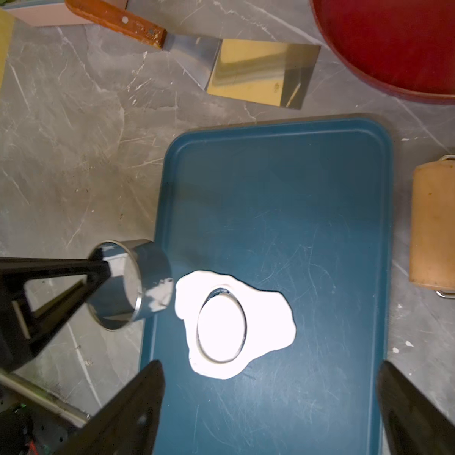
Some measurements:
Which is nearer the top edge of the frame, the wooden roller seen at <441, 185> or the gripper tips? The wooden roller seen at <441, 185>.
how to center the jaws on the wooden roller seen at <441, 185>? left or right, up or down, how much Right by 136 millimetres, up by 26 millimetres.
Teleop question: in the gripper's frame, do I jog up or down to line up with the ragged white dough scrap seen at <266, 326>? Down.
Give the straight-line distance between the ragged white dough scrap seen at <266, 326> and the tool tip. 179 millimetres.
